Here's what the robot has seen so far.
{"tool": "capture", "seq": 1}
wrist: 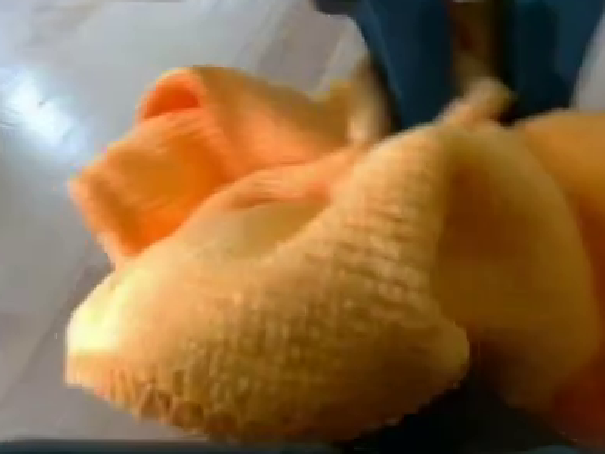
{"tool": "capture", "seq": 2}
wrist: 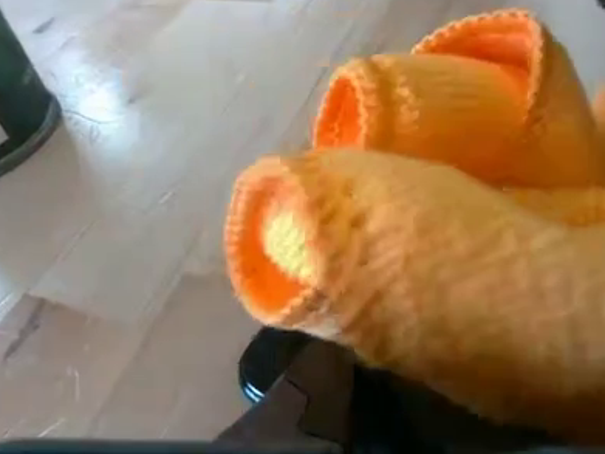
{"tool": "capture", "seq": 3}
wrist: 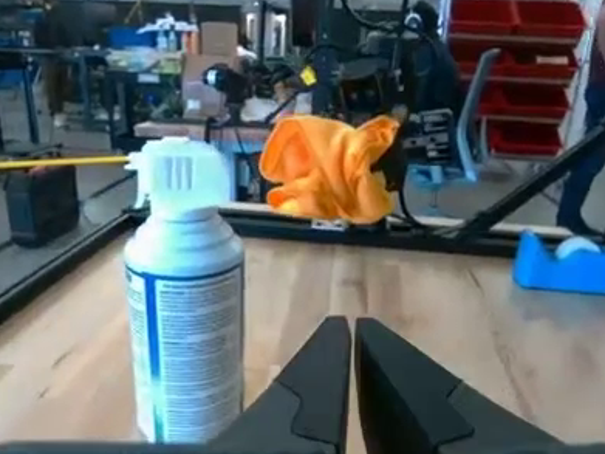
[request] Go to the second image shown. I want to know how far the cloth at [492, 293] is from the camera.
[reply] Around 0.065 metres
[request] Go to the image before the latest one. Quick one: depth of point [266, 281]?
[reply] Around 0.085 metres
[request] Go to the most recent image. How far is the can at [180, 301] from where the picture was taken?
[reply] Around 0.264 metres
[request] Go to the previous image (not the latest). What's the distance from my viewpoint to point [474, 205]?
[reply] Around 0.072 metres
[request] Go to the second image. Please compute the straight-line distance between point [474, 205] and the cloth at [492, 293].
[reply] Around 0.014 metres
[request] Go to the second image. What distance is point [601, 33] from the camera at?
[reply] Around 0.194 metres
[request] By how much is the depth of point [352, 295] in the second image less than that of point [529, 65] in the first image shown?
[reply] 0.035 metres
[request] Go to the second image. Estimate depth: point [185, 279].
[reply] Around 0.143 metres
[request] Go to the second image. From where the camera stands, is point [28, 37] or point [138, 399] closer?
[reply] Point [138, 399]
